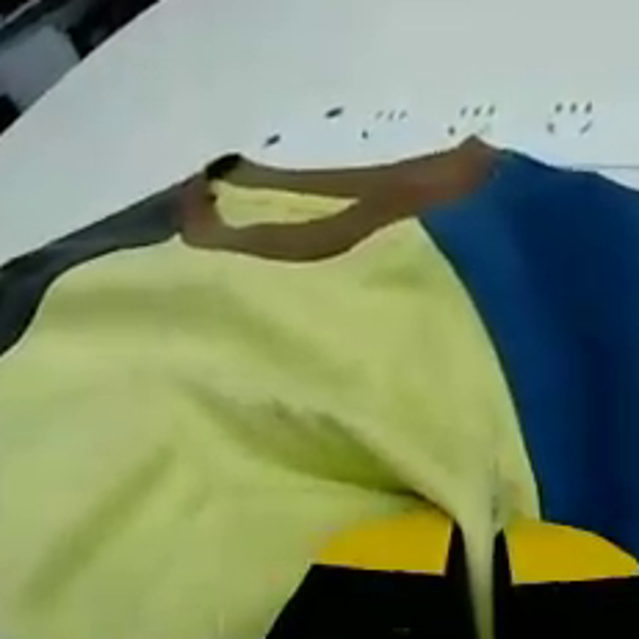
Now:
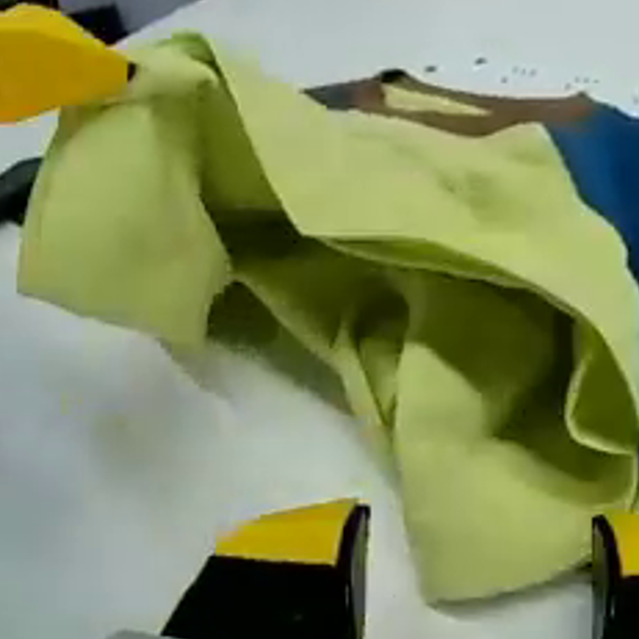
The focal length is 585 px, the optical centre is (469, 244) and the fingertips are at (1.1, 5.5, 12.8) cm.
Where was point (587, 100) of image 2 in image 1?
[481, 150]
